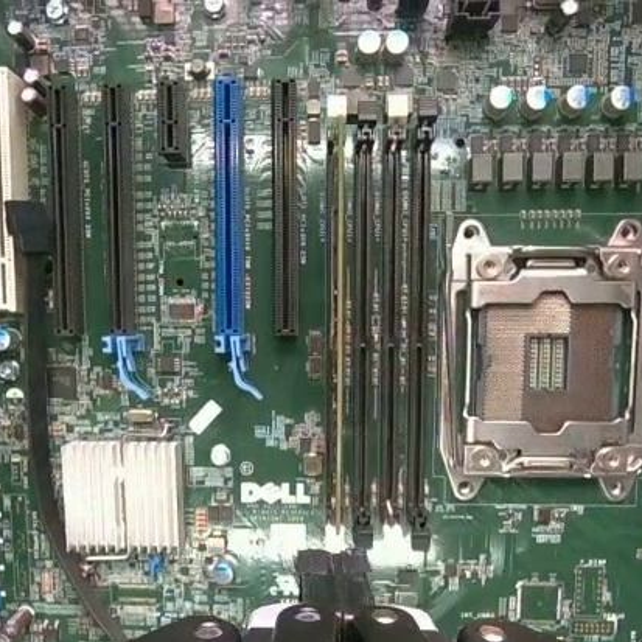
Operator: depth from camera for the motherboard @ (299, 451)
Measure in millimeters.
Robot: 236 mm
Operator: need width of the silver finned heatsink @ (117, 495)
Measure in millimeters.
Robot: 46 mm
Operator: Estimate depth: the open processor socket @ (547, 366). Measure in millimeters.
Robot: 225 mm
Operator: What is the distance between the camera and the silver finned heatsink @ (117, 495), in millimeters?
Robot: 234 mm
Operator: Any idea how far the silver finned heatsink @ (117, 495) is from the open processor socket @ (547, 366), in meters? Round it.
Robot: 0.17 m
